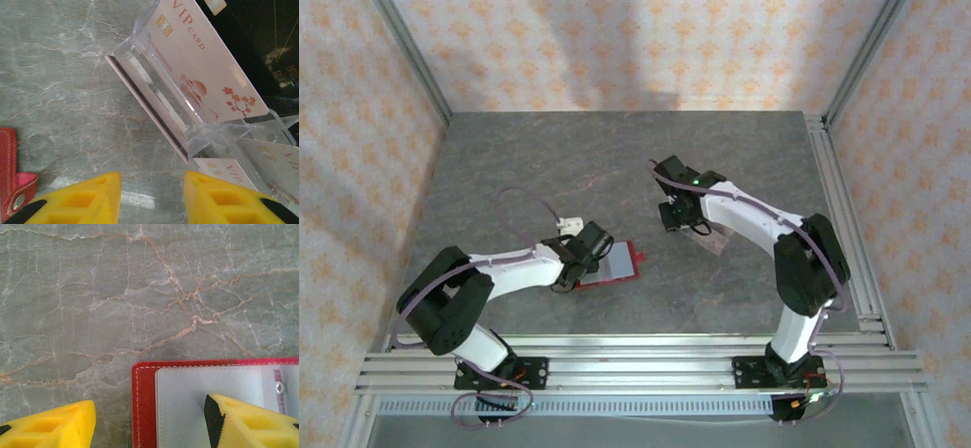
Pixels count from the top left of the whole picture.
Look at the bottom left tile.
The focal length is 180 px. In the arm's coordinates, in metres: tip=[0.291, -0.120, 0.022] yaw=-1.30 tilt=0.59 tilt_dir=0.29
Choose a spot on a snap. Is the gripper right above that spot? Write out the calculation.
Snap: pixel (280, 387)
Where the gripper would land: (150, 400)
Error right in the picture ≈ 0.072 m
Error up in the picture ≈ 0.007 m
Picture right, in the arm's axes = (cos(yaw), sin(yaw)) = (cos(-1.30), sin(-1.30)) = (0.267, -0.964)
Picture up, in the arm's axes = (-sin(yaw), cos(yaw)) = (0.964, 0.267)
Move = error right × picture right + error up × picture up = 0.072 × (0.267, -0.964) + 0.007 × (0.964, 0.267) = (0.026, -0.068) m
Goal = tip + move = (0.291, -0.120) + (0.026, -0.068) = (0.317, -0.188) m
Distance to move = √(0.026² + (-0.068)²) = 0.073 m
Lined up (within 0.02 m)? 0.073 ≥ 0.02, so no
